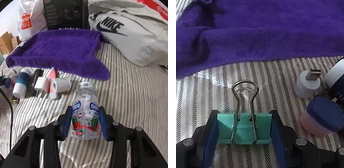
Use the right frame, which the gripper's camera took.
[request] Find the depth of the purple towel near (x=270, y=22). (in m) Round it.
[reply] about 0.21 m
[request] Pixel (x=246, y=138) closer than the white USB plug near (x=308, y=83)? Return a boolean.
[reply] true
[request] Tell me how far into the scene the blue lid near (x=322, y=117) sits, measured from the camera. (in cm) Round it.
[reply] about 11 cm
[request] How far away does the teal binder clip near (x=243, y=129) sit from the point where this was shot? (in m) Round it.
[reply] about 0.11 m
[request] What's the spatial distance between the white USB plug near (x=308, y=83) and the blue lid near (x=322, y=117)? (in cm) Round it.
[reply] about 4 cm
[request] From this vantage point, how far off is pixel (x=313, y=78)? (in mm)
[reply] about 135 mm
